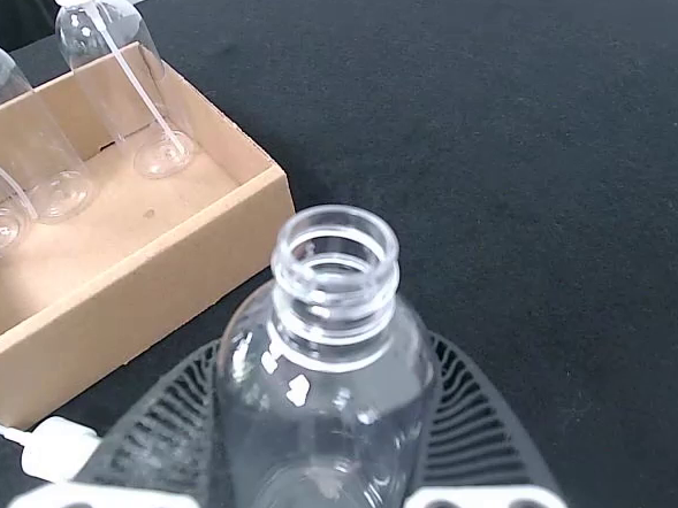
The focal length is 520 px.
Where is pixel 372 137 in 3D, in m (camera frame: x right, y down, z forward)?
(0.018, -0.064, 0.288)

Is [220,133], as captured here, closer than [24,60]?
Yes

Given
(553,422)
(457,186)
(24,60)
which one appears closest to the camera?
(553,422)

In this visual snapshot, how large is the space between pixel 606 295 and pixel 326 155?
0.152m

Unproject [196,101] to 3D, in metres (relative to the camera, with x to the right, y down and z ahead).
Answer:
(-0.070, -0.075, 0.256)

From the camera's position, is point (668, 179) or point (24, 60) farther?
point (24, 60)

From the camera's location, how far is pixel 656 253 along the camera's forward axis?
233mm

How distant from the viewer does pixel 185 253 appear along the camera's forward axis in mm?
207

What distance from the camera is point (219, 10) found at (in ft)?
1.218

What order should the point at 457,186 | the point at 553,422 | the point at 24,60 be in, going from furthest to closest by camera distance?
the point at 24,60 > the point at 457,186 > the point at 553,422

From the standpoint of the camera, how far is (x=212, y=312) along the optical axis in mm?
238

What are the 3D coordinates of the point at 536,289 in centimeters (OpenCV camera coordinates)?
(8.6, 1.5, 22.9)

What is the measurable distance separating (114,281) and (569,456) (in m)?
0.178

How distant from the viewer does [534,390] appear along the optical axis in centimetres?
20.6

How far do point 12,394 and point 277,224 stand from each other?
12.2cm

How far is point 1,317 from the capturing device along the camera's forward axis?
24.6cm

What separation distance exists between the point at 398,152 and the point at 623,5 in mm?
181

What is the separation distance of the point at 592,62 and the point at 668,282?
143 mm

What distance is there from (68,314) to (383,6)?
0.280 meters

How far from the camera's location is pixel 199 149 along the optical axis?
293 millimetres

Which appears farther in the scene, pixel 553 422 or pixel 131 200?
pixel 131 200

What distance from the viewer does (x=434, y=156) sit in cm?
27.5

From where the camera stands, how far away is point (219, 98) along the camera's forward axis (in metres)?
0.322
